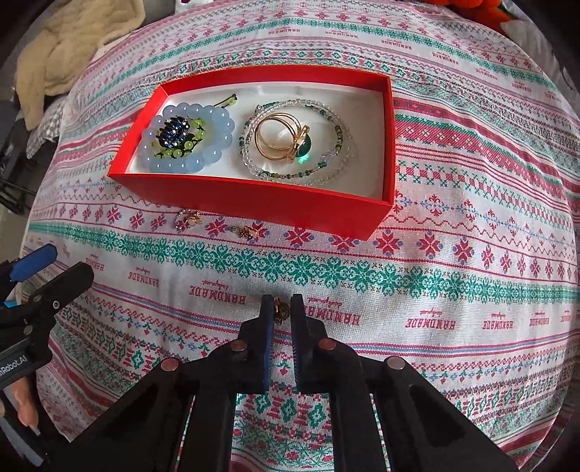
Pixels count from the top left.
- depth of the patterned cloth located at (435,289): 11.1 cm.
- farther of the spot at (268,265) and the spot at (312,182): The spot at (268,265).
- distance the patterned cloth located at (435,289) to the spot at (268,265): 10.4 cm.
- the small gold earring located at (281,306) z-depth: 12.5 cm.
- line length the small gold earring located at (281,306) to the spot at (269,124): 10.5 cm.
- distance camera to the spot at (440,278): 11.2 cm.
- direct distance the spot at (277,341)–the spot at (338,327): 3.6 cm.
